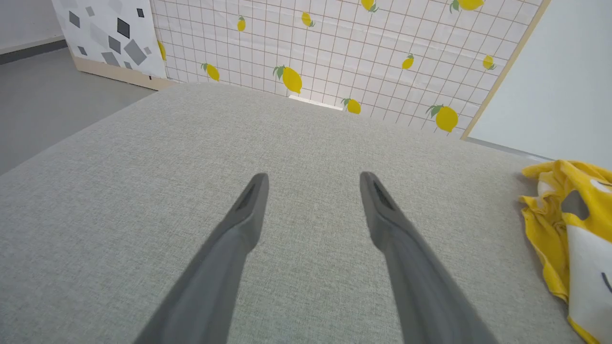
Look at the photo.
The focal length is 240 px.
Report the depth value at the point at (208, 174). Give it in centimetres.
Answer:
Roughly 22.6 cm.
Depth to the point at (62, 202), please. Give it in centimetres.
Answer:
About 18.8 cm.
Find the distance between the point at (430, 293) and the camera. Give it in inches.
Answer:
Around 2.2 in.
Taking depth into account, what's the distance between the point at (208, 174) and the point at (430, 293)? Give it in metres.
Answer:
They're about 0.212 m apart.
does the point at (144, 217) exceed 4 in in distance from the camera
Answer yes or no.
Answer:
yes
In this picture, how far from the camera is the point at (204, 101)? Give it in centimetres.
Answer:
That's 35.3 cm.
